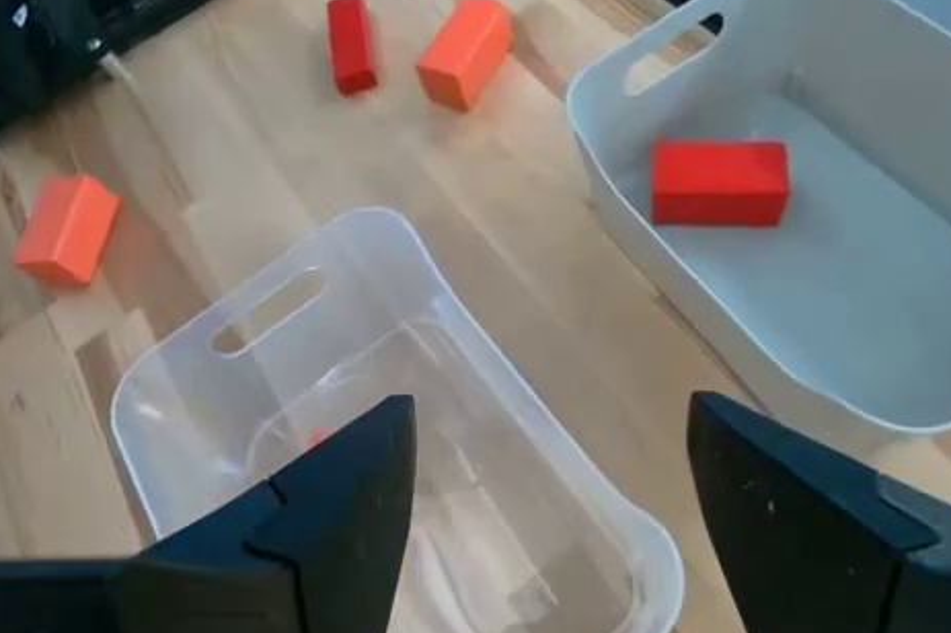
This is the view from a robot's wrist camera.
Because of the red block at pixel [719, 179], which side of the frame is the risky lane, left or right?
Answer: right
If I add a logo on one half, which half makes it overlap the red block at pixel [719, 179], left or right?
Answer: right
